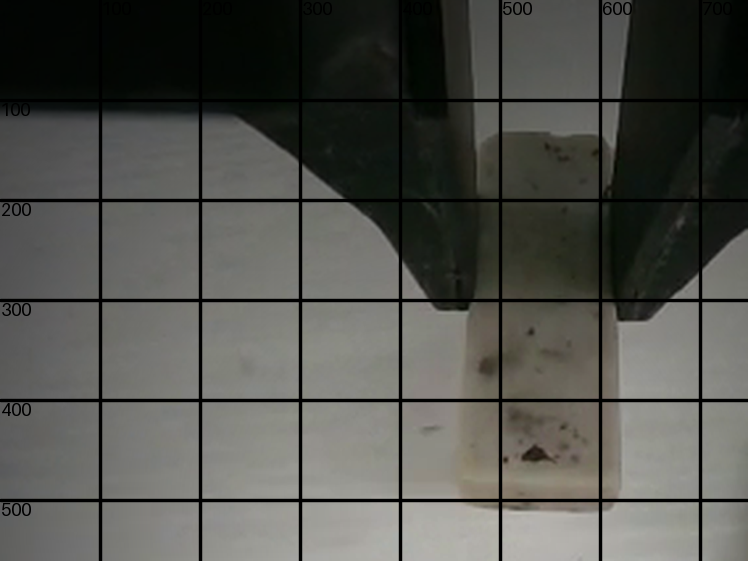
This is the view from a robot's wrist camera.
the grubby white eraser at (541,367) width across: 1.9cm
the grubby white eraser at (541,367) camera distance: 12.9cm
